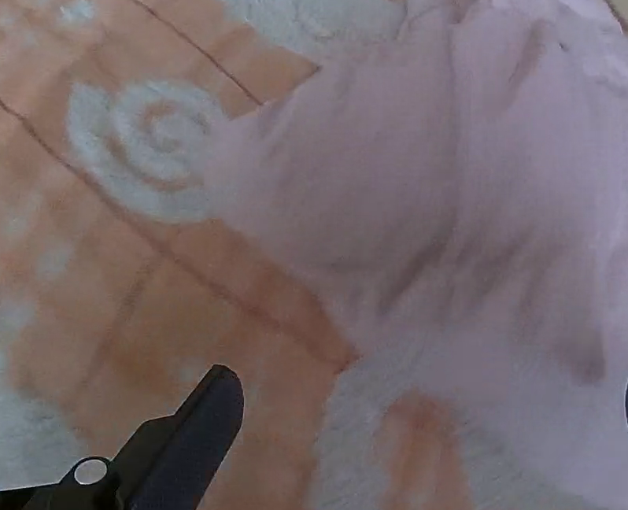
Query: what is distance of the blanket at x=39, y=228 to the camera
Roughly is fine.
Result: Looking through the camera, the blanket at x=39, y=228 is about 13 cm away.
Query: How far does the camera sit from the surface at x=20, y=153? Roughly is fine.
Result: The surface at x=20, y=153 sits 13 cm from the camera.
Query: Depth reading at the surface at x=96, y=71? Roughly is fine.
Result: The surface at x=96, y=71 is at a depth of 16 cm.
Query: Please determine how far apart the surface at x=127, y=226 and the blanket at x=39, y=228 are. Roughly is fine.
Result: Taking depth into account, the surface at x=127, y=226 and the blanket at x=39, y=228 are 3 cm apart.
Query: Is the separation between the surface at x=63, y=199 and the camera under 20 cm?
Result: Yes.
